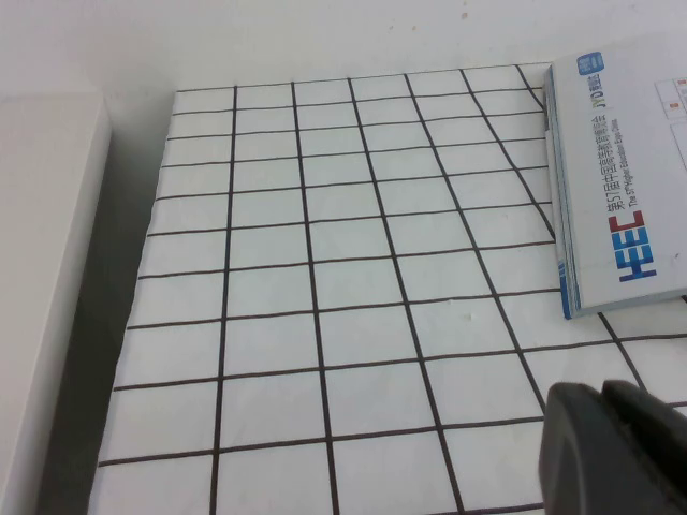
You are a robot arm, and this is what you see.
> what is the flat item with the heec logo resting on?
it's lying on the white surface with the black grid lines.
> Estimate depth: point (432, 410).
32.7 centimetres.
> I'm trying to tell which is farther from the camera, point (468, 302) or point (680, 93).
Point (680, 93).
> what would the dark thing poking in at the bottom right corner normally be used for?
it looks like part of the robot's gripper, which is normally used for grabbing and holding things.
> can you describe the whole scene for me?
the camera looks over a white surface marked with a grid of black lines, most of it empty. a flat white and blue printed item with chinese and english text lies on the right, and a plain white raised shape runs along the left edge. a dark, rounded piece that looks like part of the gripper shows in the bottom right corner.
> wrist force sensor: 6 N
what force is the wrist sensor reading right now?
the wrist force sensor is reading 6 N.
> how much further is point (482, 92) than point (439, 159) from the cam
8.3 centimetres.
> depth from camera for the white block located at (42, 300)
40.0 centimetres.
